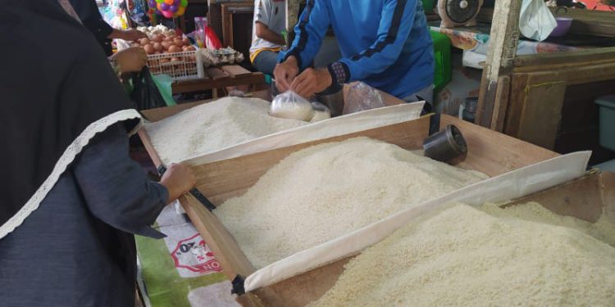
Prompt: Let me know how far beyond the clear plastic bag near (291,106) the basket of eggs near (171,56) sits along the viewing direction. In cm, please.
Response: 142 cm

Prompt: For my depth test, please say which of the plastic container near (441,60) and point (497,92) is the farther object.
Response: the plastic container near (441,60)

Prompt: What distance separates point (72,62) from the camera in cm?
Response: 116 cm

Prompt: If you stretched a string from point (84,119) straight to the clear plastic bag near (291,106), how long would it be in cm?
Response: 86 cm

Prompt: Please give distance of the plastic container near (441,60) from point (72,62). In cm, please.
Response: 251 cm

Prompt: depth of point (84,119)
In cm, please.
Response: 118 cm

